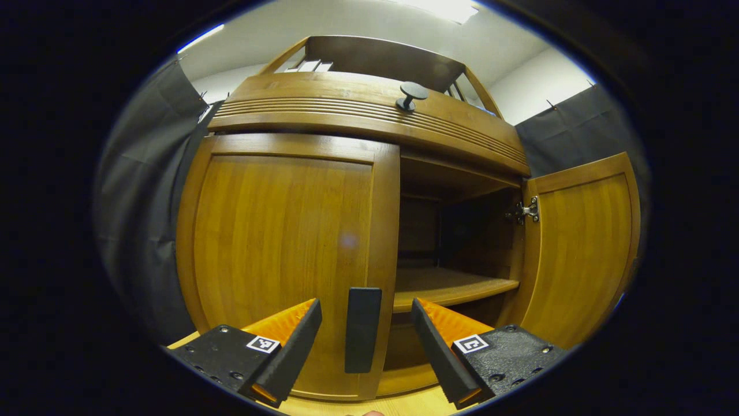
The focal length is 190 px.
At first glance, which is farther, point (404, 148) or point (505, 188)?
point (505, 188)

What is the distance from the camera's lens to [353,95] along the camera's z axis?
21.6 cm

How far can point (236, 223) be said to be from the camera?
0.180 metres

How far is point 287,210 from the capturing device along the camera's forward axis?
196mm

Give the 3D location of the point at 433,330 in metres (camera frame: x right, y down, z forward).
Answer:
(0.041, 0.085, 0.086)

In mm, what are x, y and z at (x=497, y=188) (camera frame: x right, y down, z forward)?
(265, -48, 307)

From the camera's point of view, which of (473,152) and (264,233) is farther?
(473,152)

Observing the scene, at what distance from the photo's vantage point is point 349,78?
8.77 inches

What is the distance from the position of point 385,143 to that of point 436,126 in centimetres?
8.7

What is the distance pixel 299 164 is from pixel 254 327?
0.190 meters

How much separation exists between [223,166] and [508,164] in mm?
443

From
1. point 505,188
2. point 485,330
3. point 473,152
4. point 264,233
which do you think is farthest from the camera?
point 505,188

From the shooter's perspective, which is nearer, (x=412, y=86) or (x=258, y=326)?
(x=258, y=326)

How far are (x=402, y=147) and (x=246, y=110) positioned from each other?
23.4 centimetres

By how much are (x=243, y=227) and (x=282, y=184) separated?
0.075m

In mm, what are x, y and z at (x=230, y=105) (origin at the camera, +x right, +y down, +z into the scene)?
(-210, -181, 179)

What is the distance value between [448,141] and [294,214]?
23.3cm

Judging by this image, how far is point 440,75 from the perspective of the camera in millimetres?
487

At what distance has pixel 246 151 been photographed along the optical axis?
0.185 m

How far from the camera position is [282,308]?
182mm

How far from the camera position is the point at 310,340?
99 millimetres

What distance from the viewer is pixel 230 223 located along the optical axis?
0.178 meters

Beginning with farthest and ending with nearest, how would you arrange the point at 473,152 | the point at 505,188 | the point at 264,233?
the point at 505,188
the point at 473,152
the point at 264,233
